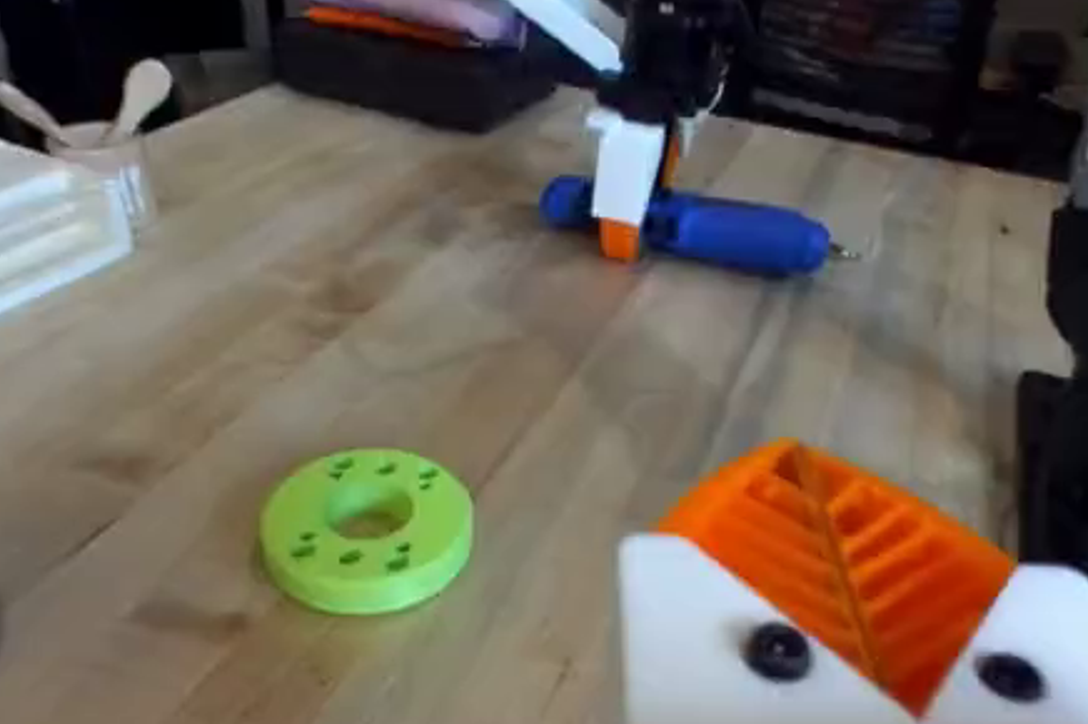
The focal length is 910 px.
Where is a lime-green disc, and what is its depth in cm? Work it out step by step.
Position in the image: (365, 530)
Opposite edges: (260, 531), (470, 531)
Span in pixels = 470 - 260 = 210 px
Real span ≈ 8.7 cm
Depth = focal length · real span / span in pixels = 910 · 8.7 / 210 = 37.7 cm
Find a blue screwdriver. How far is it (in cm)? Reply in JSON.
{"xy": [754, 238], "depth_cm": 63.4}
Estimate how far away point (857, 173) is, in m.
0.85
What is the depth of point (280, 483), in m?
0.43
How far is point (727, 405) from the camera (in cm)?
51.7
